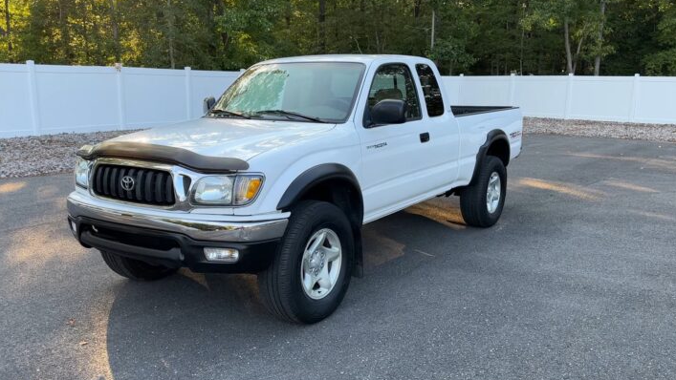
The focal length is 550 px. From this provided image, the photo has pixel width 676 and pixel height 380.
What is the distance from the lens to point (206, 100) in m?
5.63

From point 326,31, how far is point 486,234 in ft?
103

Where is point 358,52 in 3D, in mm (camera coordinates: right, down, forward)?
(1304, -8976, 35658)

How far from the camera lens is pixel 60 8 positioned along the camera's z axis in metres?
26.1

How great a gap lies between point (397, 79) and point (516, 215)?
309 centimetres

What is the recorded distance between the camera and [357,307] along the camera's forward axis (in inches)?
166

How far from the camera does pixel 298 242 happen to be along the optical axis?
3.60m

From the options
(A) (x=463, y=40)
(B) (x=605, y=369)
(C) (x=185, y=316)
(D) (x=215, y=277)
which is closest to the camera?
(B) (x=605, y=369)

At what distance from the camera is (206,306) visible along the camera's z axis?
13.9ft

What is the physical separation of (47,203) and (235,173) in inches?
223

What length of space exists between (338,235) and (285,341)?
84 cm

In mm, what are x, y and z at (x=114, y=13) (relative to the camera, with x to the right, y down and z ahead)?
(-10030, -7907, 24597)

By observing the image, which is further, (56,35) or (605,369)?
(56,35)

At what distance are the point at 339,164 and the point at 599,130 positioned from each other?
18.5 meters

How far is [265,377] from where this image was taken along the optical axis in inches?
127

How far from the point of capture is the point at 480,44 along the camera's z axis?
41.8m

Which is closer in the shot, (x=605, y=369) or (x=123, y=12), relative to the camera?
(x=605, y=369)

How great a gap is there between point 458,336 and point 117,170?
2576 mm

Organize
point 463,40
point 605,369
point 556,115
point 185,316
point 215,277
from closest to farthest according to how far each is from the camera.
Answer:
point 605,369, point 185,316, point 215,277, point 556,115, point 463,40

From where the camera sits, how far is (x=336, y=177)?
3977mm

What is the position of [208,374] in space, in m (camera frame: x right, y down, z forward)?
(-0.77, 1.10, 3.25)

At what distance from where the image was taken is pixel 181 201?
341cm

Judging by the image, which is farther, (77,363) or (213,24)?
(213,24)
